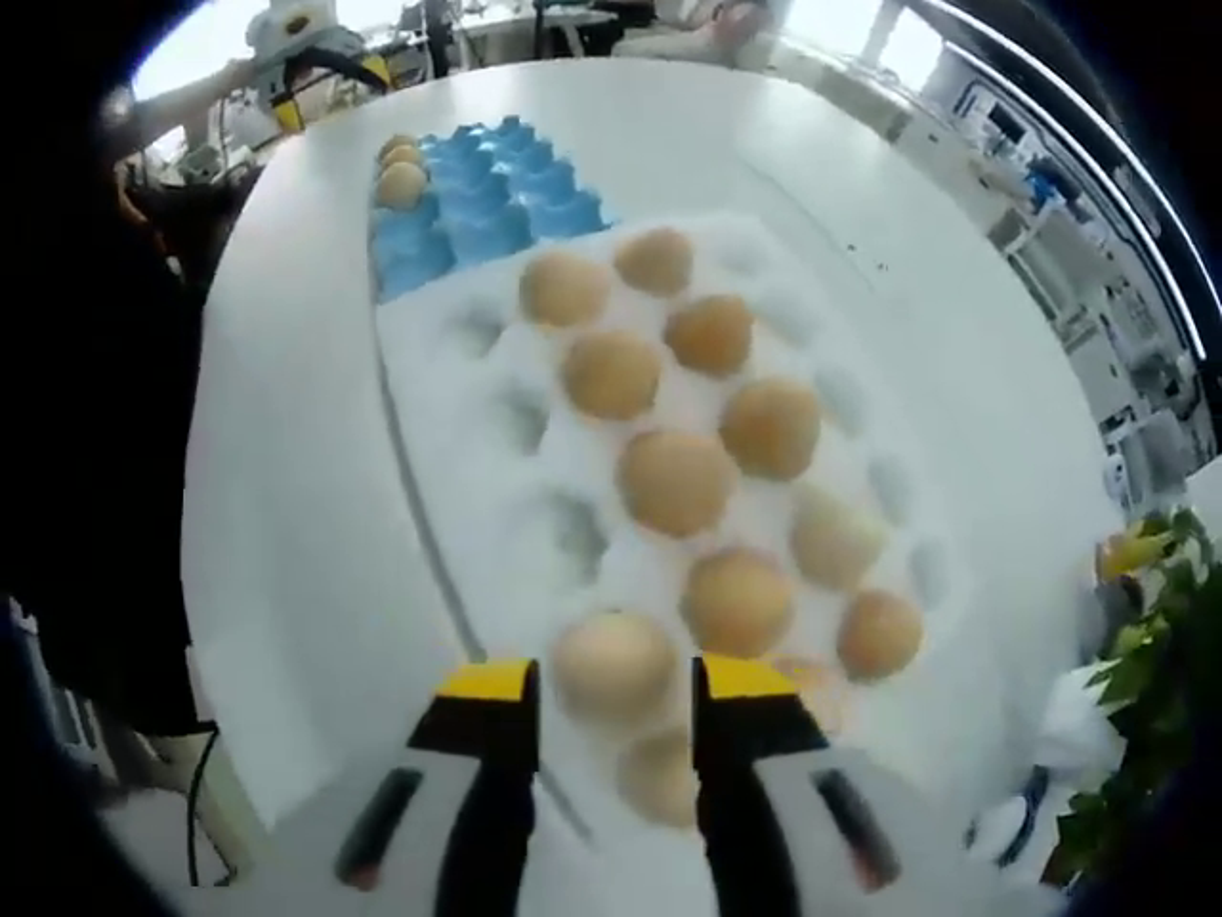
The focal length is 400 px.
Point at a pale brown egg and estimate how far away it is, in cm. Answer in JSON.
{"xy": [676, 476], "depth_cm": 14.5}
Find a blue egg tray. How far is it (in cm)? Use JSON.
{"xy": [499, 195], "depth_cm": 21.5}
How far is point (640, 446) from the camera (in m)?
0.151
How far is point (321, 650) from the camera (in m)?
0.143
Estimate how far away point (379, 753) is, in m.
0.130
